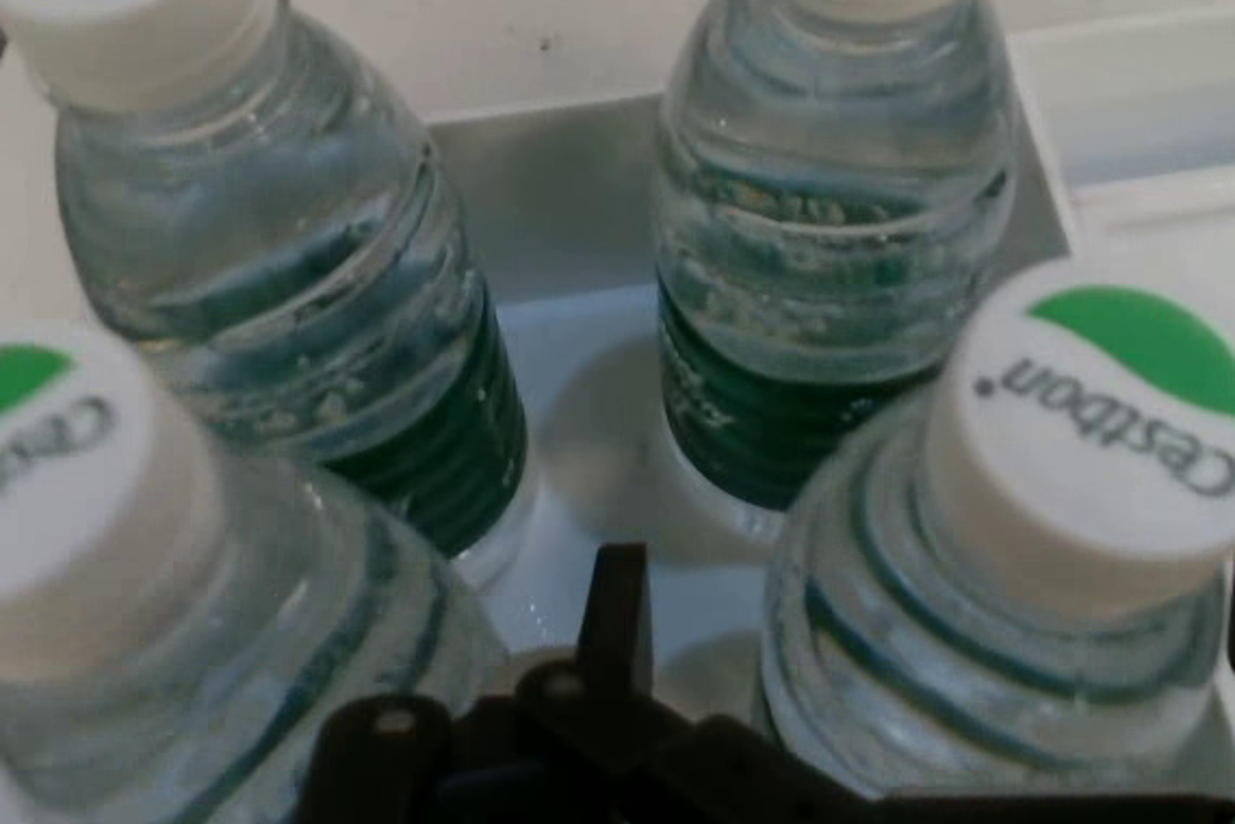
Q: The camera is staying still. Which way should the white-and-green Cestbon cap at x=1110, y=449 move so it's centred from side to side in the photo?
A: Left
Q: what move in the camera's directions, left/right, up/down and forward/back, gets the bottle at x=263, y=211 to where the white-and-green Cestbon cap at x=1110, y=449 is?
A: 9.6 centimetres to the right / 2.8 centimetres down / 6.0 centimetres back
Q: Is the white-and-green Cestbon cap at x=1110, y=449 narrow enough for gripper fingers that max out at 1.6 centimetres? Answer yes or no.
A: No
